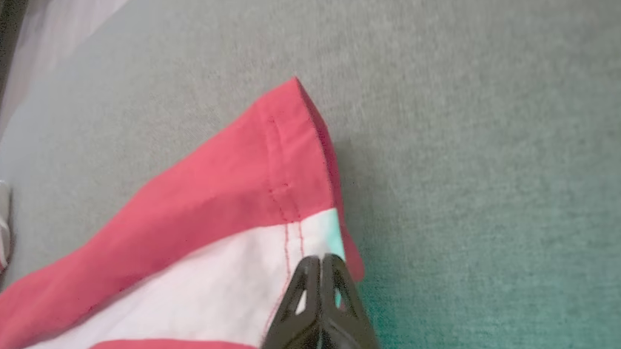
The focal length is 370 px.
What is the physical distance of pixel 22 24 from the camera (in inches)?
82.39

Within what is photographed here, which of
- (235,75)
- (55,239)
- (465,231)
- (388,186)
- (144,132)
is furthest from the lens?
(55,239)

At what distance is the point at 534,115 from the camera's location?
0.128m

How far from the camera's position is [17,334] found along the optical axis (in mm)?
200

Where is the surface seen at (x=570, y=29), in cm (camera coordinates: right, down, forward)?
(9.1, -5.1, 13.0)

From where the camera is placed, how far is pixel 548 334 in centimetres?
10.9

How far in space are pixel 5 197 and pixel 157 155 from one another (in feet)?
0.872

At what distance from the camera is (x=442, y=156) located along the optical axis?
0.141 m

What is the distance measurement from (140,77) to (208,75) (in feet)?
0.288

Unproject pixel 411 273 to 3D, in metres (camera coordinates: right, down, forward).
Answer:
(0.038, 0.037, 0.135)

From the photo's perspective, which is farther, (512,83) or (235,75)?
(235,75)

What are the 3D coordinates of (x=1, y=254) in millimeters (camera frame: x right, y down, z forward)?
(-295, 76, 344)

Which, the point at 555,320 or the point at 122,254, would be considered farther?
the point at 122,254

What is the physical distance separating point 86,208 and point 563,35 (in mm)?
313

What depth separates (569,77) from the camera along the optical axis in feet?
0.413

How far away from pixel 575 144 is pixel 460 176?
0.120ft

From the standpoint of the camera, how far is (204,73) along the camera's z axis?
24.3cm

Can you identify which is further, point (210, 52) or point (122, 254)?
point (210, 52)

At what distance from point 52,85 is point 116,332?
1.198ft

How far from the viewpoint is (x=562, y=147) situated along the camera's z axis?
4.75 inches

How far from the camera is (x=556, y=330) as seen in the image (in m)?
0.108

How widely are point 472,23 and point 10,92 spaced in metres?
2.386

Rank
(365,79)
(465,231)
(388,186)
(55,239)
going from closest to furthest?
(465,231) < (388,186) < (365,79) < (55,239)
